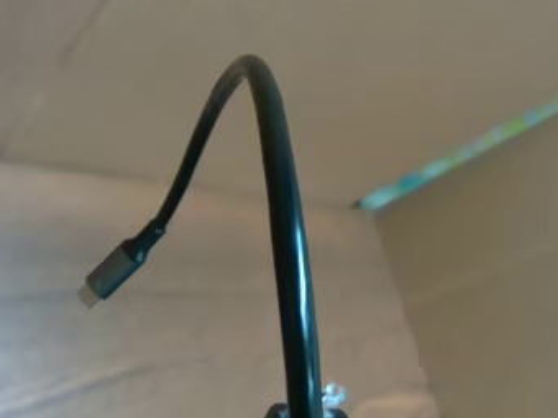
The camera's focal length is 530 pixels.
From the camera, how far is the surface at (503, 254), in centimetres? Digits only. 94.5
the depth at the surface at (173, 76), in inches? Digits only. 22.8
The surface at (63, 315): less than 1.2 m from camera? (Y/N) Y.
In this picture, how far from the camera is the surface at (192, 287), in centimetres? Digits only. 73.1
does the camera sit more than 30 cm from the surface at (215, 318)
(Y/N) Y.
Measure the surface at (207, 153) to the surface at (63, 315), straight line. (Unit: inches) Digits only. 11.2
